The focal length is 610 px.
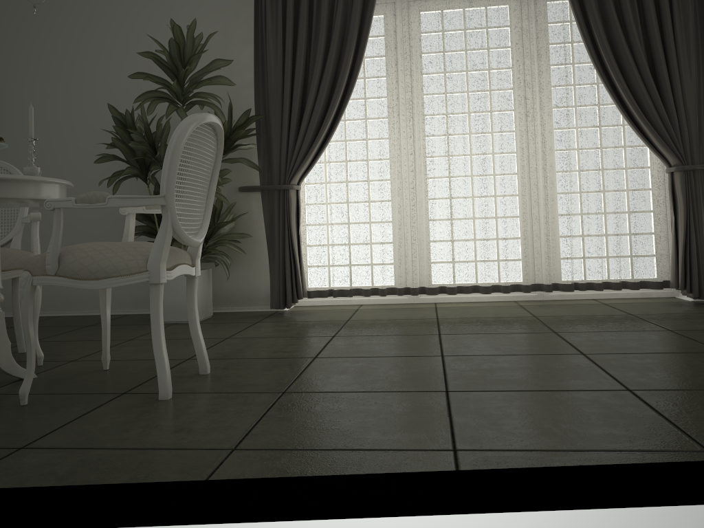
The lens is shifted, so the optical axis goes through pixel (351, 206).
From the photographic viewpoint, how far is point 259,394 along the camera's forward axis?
218 centimetres

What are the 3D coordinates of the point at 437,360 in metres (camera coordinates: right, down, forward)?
(0.37, 0.67, 2.65)

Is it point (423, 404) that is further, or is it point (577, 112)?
point (577, 112)

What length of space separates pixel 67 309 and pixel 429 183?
121 inches

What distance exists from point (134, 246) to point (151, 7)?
3.27 metres

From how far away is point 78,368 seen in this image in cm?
278

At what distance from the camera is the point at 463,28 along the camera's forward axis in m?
4.59

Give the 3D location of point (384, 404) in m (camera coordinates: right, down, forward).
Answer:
(0.11, 0.65, 2.00)

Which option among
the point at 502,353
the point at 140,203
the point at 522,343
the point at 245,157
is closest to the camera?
the point at 140,203

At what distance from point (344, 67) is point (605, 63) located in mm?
1834

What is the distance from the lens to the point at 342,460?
1.51 meters

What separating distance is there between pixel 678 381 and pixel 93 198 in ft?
7.14

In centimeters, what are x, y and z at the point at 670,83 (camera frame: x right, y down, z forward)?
(221, -85, 420)

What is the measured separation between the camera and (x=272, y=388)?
228 centimetres

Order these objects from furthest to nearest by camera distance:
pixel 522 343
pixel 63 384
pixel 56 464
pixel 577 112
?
1. pixel 577 112
2. pixel 522 343
3. pixel 63 384
4. pixel 56 464

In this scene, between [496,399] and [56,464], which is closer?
[56,464]

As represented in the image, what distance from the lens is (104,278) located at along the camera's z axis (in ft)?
7.10

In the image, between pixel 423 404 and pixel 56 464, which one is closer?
pixel 56 464

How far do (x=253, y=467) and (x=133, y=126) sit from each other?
3442mm

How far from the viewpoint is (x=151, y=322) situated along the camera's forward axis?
7.25 feet

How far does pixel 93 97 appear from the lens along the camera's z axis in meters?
4.97

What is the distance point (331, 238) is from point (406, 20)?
69.2 inches

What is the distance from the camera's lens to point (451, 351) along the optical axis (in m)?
2.84
